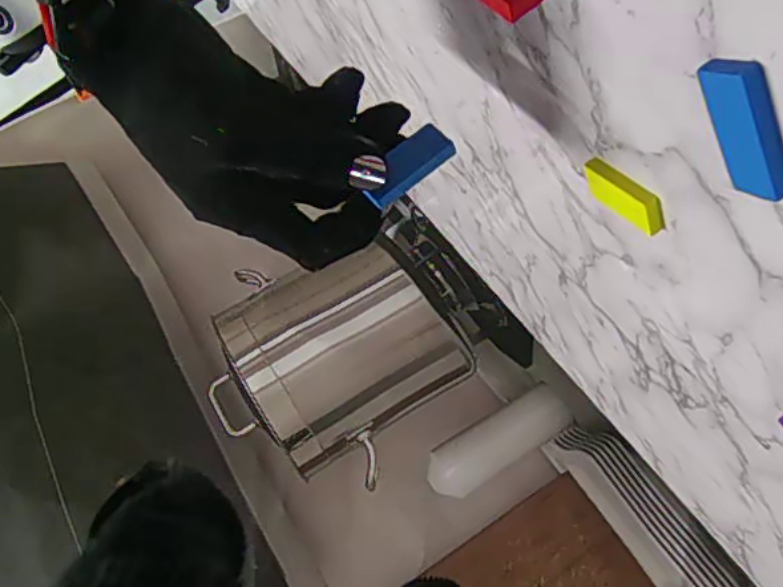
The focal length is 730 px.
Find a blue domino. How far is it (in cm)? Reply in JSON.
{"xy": [731, 80], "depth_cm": 20.4}
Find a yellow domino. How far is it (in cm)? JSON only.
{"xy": [614, 186], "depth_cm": 32.0}
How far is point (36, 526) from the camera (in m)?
0.797
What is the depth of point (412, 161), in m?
0.323
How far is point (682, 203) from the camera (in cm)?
29.2
